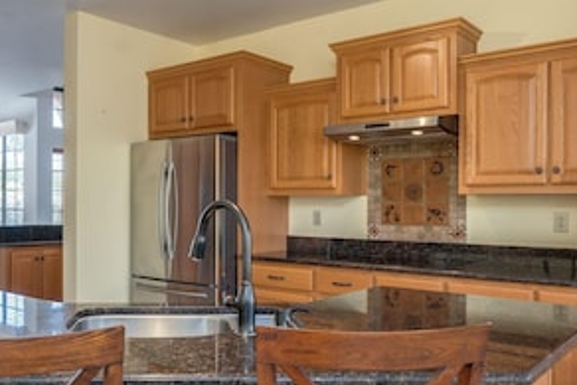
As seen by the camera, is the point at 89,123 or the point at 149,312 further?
the point at 89,123

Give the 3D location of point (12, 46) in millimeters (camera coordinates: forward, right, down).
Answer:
(4724, -2418, -1287)

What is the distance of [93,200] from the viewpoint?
400cm

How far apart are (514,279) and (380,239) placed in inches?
44.3

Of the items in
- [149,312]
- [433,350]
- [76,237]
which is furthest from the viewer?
[76,237]

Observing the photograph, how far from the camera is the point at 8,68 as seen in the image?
544cm

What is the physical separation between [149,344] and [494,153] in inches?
101

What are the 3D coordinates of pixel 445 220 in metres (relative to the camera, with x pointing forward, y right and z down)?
(3.86, 0.95, 0.18)

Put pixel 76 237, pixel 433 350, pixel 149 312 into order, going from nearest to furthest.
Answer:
pixel 433 350 → pixel 149 312 → pixel 76 237

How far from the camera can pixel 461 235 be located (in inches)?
150

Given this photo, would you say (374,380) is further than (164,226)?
No

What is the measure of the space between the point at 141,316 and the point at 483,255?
242cm

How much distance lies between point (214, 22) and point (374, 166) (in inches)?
63.0

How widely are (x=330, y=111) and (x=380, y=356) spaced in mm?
3083

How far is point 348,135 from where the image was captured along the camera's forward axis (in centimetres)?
384

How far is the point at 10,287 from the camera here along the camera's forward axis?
4.99 m

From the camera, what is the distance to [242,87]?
4044 mm

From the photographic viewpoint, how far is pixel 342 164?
4021 mm

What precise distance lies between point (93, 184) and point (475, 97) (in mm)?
2527

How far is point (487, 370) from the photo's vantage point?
1.28 metres

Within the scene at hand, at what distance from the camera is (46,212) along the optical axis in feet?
22.6

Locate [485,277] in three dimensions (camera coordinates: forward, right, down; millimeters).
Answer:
(3115, 954, 429)

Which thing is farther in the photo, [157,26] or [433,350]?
[157,26]
